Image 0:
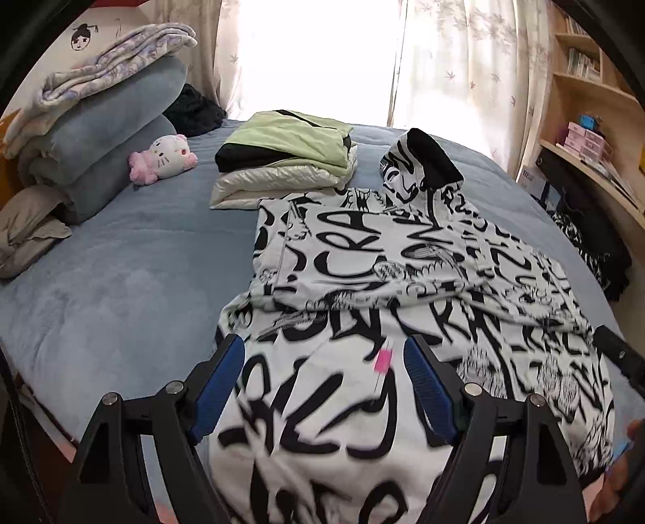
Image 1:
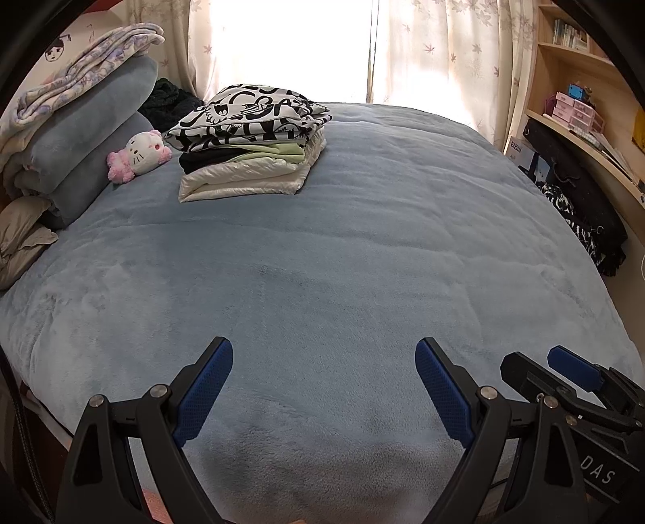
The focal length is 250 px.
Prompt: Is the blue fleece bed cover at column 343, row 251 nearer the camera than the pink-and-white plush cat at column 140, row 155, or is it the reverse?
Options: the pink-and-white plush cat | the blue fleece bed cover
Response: the blue fleece bed cover

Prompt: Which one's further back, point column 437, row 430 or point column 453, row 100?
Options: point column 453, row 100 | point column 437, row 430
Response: point column 453, row 100

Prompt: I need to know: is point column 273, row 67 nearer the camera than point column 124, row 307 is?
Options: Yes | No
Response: No

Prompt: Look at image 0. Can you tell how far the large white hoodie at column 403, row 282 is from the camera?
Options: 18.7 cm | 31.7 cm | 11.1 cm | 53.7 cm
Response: 31.7 cm

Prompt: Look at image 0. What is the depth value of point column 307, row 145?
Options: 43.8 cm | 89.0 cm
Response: 43.8 cm

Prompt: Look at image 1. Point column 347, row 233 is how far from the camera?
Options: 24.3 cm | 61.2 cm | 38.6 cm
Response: 38.6 cm

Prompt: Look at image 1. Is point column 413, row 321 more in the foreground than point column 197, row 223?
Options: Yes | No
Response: Yes

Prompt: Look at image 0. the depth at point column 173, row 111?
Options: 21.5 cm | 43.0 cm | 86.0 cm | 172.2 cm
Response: 86.0 cm

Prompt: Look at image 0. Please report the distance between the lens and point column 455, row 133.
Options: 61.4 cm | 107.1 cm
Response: 107.1 cm

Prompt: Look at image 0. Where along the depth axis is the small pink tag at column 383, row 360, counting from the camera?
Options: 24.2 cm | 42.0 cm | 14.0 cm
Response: 24.2 cm

